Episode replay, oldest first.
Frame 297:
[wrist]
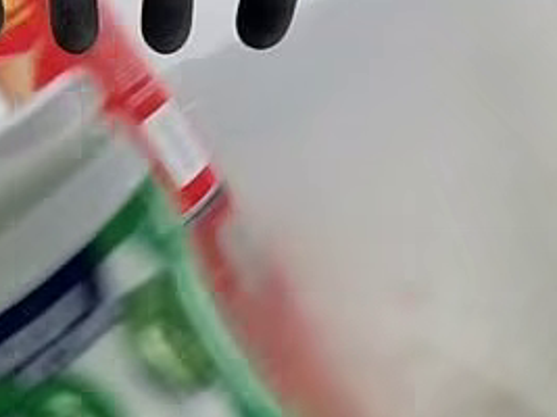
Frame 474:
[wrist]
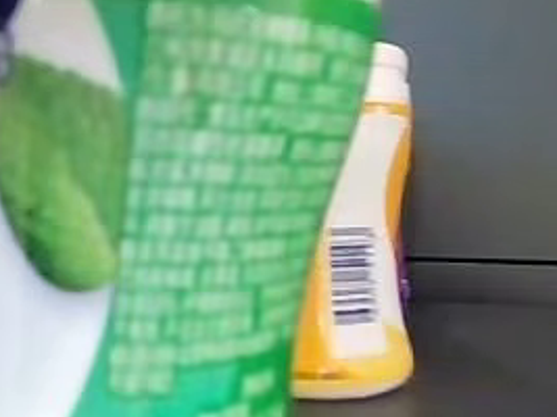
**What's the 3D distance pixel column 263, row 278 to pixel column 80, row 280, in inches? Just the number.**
0.7

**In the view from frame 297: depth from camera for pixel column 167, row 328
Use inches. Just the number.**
4.9

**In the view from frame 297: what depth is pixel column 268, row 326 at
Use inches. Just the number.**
9.8

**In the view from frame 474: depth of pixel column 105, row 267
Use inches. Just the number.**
2.1

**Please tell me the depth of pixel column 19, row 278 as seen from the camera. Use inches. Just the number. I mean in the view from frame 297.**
4.3

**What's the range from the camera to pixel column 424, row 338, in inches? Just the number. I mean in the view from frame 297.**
9.7

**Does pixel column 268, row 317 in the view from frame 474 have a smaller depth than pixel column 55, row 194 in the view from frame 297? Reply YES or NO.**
YES

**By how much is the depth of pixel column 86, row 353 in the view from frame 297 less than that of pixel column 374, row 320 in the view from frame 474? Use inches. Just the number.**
3.8

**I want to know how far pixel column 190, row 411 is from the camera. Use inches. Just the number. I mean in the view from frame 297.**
5.1

